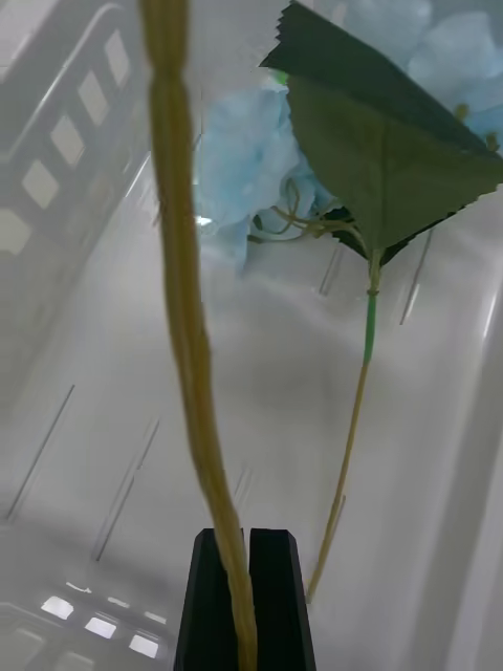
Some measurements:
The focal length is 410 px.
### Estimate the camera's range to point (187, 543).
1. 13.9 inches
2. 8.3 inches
2.

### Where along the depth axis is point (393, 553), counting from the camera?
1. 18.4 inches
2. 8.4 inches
2.

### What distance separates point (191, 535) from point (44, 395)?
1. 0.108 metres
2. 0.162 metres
1.

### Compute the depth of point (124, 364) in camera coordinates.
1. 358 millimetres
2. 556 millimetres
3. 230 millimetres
3.

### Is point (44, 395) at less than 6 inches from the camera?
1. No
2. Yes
1.

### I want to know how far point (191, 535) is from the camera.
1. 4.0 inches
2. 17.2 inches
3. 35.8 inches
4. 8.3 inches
4.

